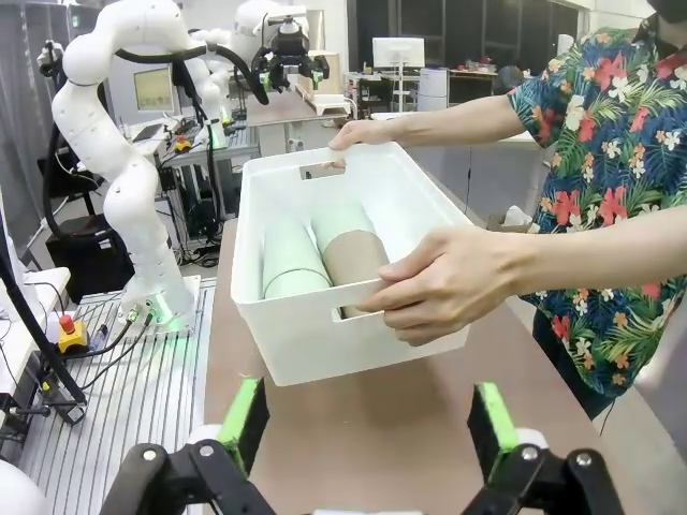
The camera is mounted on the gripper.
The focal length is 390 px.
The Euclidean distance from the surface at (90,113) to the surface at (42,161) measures two hundred eighteen centimetres.
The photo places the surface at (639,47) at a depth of forty-one centimetres.
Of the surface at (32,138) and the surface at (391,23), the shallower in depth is the surface at (32,138).
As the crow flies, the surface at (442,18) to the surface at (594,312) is six hundred thirty-six centimetres.
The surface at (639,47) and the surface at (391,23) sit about six hundred one centimetres from each other.
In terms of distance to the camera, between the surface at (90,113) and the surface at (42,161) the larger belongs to the surface at (42,161).
